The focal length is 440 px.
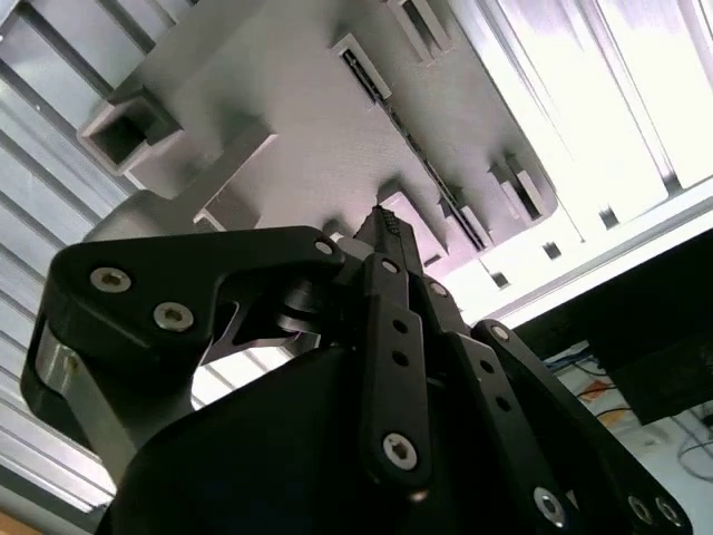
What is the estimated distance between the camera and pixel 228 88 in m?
0.248

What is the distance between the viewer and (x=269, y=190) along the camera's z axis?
278mm

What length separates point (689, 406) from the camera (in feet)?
3.275

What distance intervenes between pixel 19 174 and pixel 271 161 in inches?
6.85

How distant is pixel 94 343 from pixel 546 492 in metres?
0.077

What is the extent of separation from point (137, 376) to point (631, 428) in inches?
65.99

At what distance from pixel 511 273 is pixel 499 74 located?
13.2 centimetres

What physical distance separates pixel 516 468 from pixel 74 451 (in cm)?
50.7

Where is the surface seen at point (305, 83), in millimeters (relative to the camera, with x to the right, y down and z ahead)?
(-27, -100, 244)

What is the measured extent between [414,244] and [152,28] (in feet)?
0.661

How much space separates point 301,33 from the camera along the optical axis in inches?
9.14

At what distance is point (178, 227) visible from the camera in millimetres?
149

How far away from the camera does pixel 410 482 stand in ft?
0.203

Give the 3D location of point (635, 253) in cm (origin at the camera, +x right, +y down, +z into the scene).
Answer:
(18.7, -0.7, 29.1)

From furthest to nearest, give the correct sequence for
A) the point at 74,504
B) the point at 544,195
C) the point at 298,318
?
the point at 74,504 > the point at 544,195 > the point at 298,318

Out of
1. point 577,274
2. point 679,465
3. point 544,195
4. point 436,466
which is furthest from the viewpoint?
point 679,465

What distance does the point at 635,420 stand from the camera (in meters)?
1.365

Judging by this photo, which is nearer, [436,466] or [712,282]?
[436,466]

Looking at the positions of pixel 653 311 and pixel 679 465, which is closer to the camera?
pixel 653 311

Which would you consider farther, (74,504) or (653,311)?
(653,311)

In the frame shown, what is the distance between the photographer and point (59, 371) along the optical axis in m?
0.078

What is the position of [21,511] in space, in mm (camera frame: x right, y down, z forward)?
(-369, 274, 485)

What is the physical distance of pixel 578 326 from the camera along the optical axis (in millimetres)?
1108
